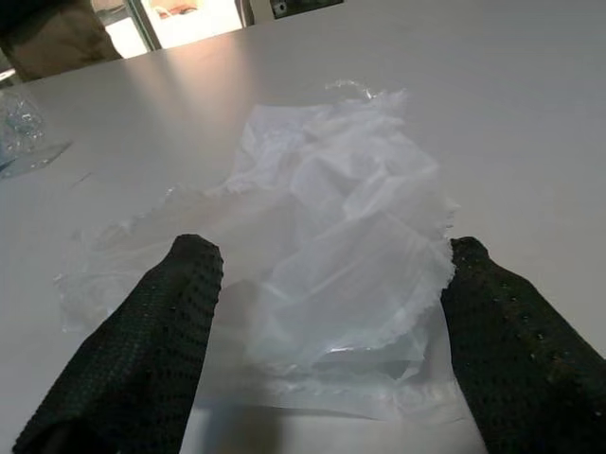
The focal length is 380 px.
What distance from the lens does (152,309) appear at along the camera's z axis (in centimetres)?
6.6

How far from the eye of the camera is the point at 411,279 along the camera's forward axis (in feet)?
0.277

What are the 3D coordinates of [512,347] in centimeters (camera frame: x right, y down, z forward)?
(3.5, 2.1, 6.4)

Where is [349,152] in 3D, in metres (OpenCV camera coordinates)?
(0.013, -0.020, 0.112)

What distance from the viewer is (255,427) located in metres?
0.090

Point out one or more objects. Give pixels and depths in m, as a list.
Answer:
- wrapper (323, 246): 0.091 m

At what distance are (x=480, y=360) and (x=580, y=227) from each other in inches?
2.37

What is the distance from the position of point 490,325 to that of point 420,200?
0.035m

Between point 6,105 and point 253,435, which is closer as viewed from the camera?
point 253,435

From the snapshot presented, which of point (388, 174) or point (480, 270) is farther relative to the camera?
point (388, 174)

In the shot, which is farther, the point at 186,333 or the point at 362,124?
the point at 362,124

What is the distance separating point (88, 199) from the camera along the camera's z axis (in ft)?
0.731

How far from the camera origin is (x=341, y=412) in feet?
0.287

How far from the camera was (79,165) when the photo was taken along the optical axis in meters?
0.274

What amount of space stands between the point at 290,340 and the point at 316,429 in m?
0.020

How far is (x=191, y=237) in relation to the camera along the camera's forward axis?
0.094m

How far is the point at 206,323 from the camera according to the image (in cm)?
8.8

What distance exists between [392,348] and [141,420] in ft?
0.173
